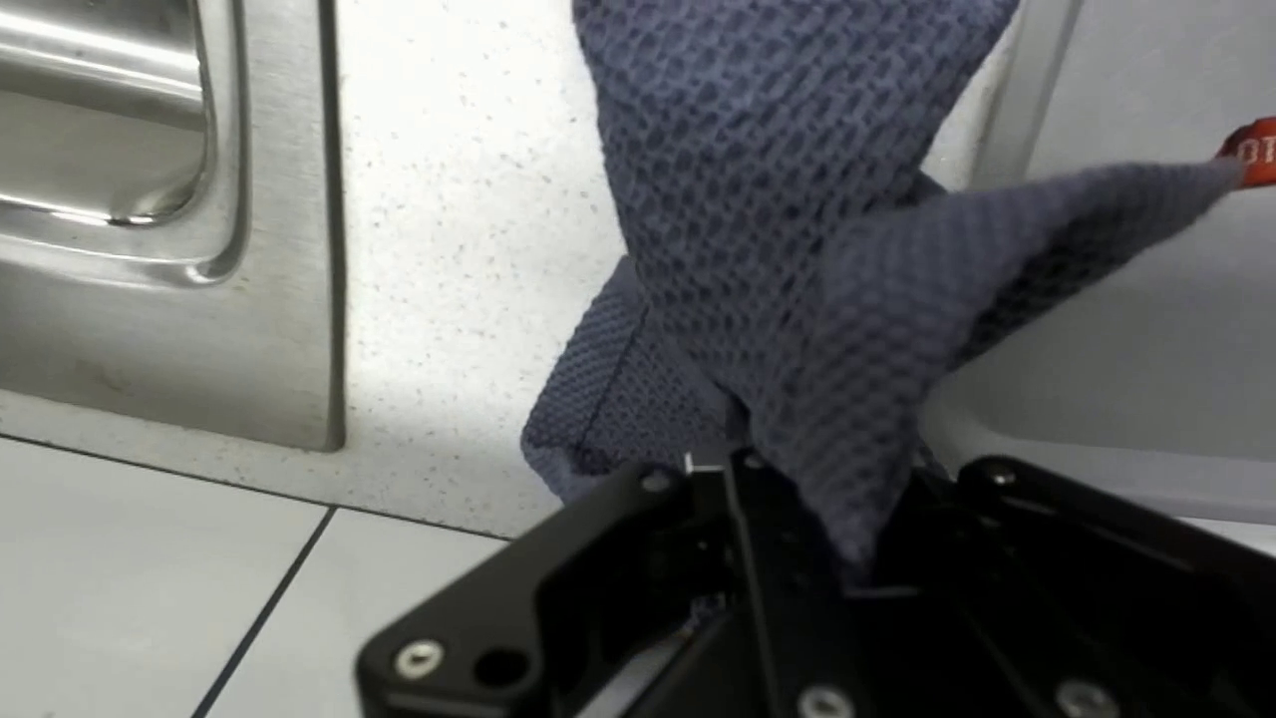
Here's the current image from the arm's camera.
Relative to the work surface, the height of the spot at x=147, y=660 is 0.093 m.
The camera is 0.250 m above the work surface.
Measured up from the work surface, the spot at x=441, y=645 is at 0.199 m.
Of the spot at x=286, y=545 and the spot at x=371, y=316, the spot at x=371, y=316 is lower.
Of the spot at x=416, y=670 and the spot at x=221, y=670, the spot at x=221, y=670 is lower.
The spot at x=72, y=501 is 0.028 m above the work surface.
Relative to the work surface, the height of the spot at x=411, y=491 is 0.000 m.
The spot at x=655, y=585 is 0.171 m above the work surface.
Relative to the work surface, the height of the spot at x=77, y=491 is 0.022 m.
